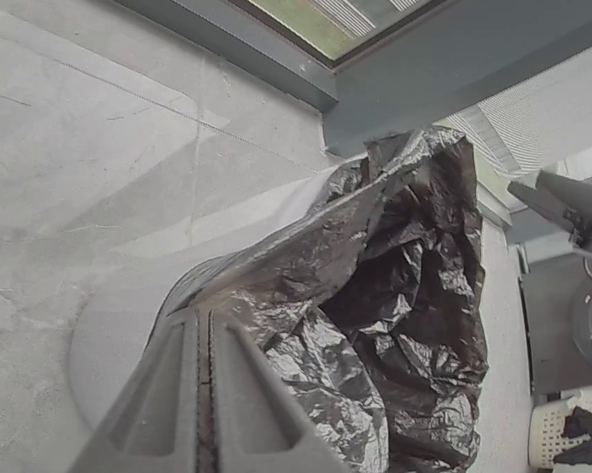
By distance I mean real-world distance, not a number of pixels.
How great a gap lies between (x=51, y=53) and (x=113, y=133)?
4.29 inches

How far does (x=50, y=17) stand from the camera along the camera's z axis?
0.27 metres

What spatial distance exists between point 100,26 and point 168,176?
0.642ft

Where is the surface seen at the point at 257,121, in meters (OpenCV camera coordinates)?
(-0.052, -0.166, 0.510)

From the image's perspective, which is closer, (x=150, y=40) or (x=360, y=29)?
(x=150, y=40)

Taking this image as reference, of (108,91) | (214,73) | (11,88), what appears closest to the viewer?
(11,88)

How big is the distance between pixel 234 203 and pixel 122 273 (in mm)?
174

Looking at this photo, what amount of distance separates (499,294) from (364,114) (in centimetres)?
120.6

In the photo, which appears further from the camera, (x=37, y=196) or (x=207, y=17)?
(x=207, y=17)

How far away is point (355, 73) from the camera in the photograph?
0.57m

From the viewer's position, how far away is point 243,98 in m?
0.49

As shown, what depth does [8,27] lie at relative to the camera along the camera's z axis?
23.3 centimetres

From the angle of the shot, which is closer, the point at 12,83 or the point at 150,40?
the point at 12,83

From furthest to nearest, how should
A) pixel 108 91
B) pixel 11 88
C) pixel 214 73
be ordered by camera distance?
pixel 214 73, pixel 108 91, pixel 11 88

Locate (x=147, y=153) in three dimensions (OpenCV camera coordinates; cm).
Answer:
(-15.7, -8.4, 35.7)

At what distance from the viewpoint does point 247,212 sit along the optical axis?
464 mm

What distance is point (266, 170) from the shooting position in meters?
0.51

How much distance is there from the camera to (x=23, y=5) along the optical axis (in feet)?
0.80

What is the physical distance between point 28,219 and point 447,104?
21.17 inches

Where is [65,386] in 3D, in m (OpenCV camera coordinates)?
(-0.179, 0.138, 0.264)

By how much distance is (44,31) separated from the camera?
264mm

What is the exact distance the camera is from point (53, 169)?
273 millimetres

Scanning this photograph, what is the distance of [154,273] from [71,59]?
0.24 meters
